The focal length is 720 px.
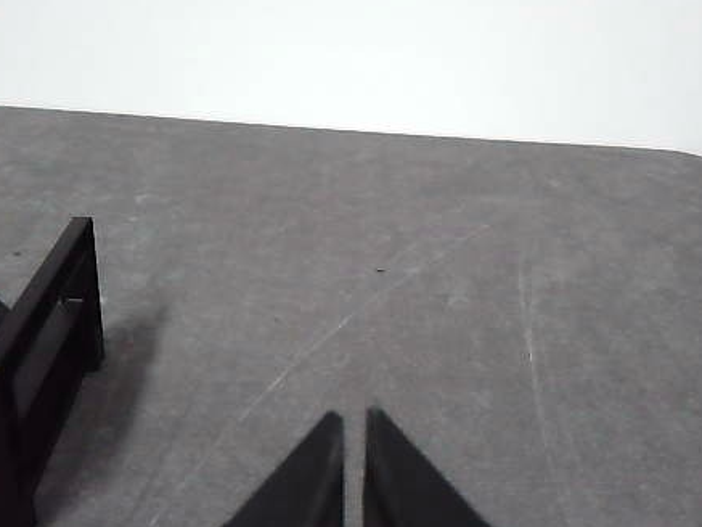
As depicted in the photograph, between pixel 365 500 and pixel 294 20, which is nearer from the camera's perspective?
pixel 365 500

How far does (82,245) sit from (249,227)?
0.650 feet

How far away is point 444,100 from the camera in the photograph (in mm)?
723

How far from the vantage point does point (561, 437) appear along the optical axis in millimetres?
342

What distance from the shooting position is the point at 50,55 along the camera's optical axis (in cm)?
69.0

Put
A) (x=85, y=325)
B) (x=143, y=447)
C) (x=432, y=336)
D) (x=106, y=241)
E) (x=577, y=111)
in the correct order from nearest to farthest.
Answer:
(x=143, y=447), (x=85, y=325), (x=432, y=336), (x=106, y=241), (x=577, y=111)

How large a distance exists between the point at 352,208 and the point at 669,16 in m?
0.382

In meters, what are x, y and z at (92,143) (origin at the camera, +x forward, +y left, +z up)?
(0.630, 0.224, 0.104)

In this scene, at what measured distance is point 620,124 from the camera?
0.740 m

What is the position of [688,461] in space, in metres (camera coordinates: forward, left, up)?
(0.335, -0.155, -0.091)

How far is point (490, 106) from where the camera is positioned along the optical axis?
0.727m

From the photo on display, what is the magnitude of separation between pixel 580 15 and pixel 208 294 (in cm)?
47.4

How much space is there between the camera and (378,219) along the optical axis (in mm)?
545

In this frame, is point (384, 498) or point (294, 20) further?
point (294, 20)

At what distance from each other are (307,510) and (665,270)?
0.480 m

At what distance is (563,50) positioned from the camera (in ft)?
2.310

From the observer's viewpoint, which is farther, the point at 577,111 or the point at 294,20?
the point at 577,111

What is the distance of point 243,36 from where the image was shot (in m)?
0.688

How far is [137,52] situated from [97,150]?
5.02 inches

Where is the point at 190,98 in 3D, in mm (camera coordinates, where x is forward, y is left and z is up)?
(713, 158, 162)

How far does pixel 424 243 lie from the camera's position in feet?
1.690

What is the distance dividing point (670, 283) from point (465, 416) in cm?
22.7

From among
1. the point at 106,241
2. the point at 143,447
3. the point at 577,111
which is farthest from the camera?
the point at 577,111
